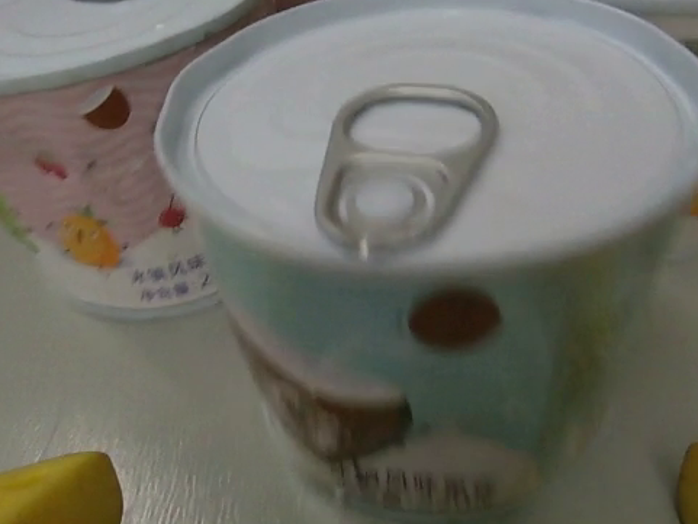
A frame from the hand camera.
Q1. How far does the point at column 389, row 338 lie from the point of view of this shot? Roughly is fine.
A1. approximately 0.06 meters

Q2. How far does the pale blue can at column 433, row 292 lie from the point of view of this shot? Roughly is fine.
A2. approximately 0.06 meters

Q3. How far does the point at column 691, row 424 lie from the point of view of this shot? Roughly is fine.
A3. approximately 0.10 meters

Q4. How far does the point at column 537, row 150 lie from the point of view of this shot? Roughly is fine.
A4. approximately 0.07 meters

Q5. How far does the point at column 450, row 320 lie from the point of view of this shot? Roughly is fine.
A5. approximately 0.06 meters

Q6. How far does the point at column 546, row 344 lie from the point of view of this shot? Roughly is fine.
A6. approximately 0.06 meters

